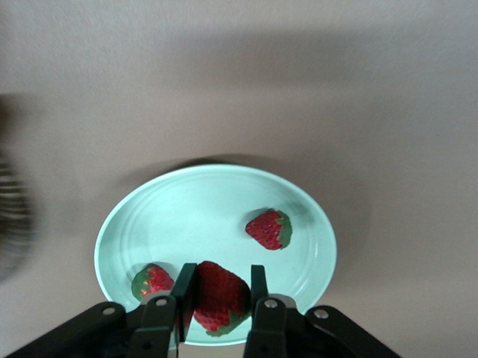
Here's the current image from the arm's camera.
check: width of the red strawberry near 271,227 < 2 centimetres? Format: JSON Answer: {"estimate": false}
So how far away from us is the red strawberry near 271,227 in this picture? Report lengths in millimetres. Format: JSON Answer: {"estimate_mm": 230}
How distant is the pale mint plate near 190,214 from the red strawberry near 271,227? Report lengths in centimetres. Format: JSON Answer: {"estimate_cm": 6.8}
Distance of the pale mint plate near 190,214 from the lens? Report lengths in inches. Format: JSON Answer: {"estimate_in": 9.5}
